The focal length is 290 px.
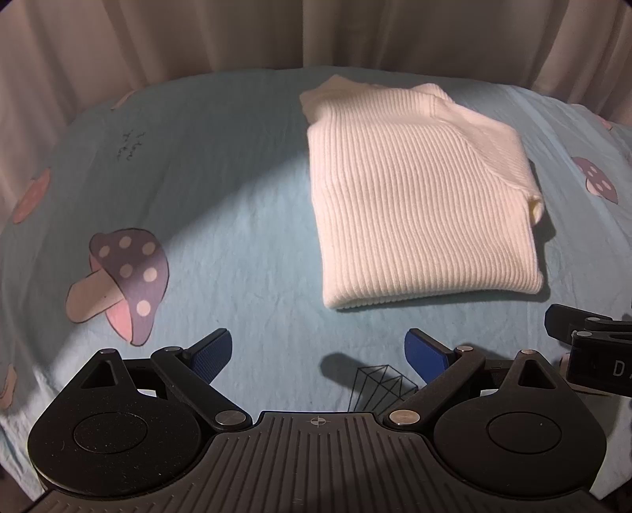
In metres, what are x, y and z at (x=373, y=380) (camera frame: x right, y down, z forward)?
(0.038, 0.081, 0.187)

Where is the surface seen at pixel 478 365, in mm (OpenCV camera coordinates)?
(53, 35, 83)

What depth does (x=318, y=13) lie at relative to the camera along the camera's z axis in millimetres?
356

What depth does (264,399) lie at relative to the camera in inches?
7.24

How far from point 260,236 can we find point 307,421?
20.3cm

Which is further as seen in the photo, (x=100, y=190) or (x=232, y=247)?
(x=100, y=190)

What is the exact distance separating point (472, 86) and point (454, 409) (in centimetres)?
50.0

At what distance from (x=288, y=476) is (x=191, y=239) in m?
0.245

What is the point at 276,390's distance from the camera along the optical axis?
7.36 inches

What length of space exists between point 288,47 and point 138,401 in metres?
0.562

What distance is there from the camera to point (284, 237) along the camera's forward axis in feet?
0.814

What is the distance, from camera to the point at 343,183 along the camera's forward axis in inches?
8.52

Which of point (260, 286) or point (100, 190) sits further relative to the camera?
point (100, 190)

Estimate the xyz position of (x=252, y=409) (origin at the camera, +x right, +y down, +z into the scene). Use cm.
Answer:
(-4.5, 10.1, 18.1)

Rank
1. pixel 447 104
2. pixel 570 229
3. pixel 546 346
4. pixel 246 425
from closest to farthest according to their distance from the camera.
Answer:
pixel 246 425 < pixel 546 346 < pixel 570 229 < pixel 447 104

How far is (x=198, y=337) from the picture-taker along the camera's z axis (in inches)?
8.21

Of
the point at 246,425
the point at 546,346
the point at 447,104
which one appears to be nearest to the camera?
the point at 246,425

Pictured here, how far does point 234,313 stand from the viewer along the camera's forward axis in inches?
8.55

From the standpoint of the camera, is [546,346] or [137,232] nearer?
[546,346]

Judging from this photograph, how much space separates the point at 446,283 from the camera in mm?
184

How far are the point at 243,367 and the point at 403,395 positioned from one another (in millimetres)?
113

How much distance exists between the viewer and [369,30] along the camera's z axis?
0.406 metres

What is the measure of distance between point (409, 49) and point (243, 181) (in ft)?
1.404
